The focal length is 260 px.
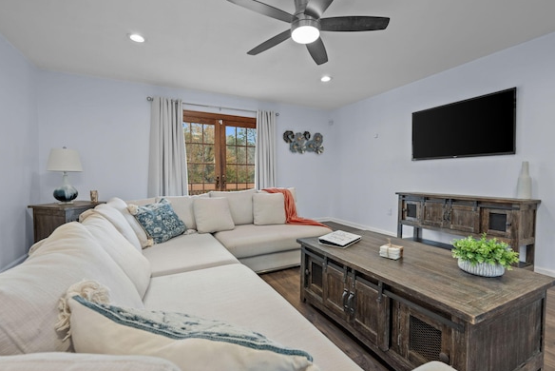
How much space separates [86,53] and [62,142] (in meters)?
1.37

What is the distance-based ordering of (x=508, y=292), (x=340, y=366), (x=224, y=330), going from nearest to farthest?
(x=224, y=330) → (x=340, y=366) → (x=508, y=292)

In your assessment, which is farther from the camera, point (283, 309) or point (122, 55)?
point (122, 55)

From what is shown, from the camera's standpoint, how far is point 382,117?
4.64m

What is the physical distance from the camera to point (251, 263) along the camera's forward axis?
112 inches

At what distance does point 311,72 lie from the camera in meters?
3.64

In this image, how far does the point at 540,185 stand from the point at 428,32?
2025 mm

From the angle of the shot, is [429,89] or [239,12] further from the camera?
[429,89]

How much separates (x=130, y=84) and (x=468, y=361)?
4.87m

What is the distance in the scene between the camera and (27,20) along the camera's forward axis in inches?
97.2

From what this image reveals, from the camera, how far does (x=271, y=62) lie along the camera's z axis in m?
3.30

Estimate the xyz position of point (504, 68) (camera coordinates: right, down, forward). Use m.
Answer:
(2.66, -1.38, 3.02)

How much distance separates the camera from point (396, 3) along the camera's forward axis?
2.18 metres

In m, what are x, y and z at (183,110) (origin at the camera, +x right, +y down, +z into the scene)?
(-1.59, -1.27, 4.49)

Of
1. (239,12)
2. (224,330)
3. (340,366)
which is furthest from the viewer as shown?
(239,12)

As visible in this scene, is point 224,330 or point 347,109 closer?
point 224,330

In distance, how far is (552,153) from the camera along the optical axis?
269 centimetres

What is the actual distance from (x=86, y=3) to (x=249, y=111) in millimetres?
2957

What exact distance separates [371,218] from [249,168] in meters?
2.51

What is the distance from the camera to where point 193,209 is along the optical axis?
312 centimetres

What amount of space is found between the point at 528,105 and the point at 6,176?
5.75 meters

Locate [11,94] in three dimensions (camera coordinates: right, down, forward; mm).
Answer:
(-2934, -1003, 2949)

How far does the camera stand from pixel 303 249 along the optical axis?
220cm
